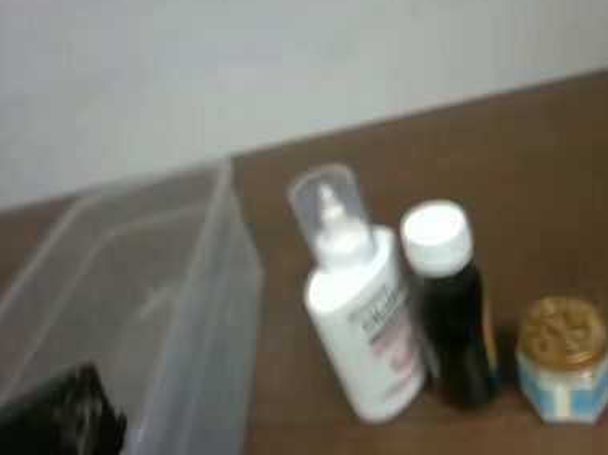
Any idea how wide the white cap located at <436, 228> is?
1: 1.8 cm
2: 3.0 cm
2
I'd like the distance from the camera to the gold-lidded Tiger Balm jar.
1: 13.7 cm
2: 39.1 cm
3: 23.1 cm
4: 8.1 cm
3
